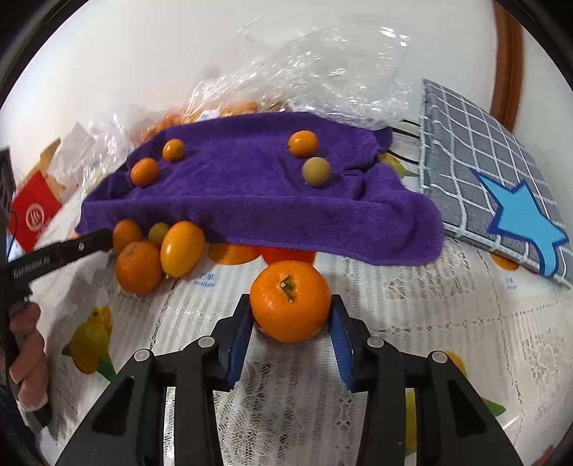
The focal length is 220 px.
If this photo were mirrored by mistake, on which side of the large orange near (x=289, y=293) would the yellow fruit near (x=183, y=241) appear, left or right? Answer: right
If the yellow fruit near (x=183, y=241) were in the middle of the frame, which direction, right or left, would the camera turn to put the large orange near (x=289, y=293) there instead? Answer: right
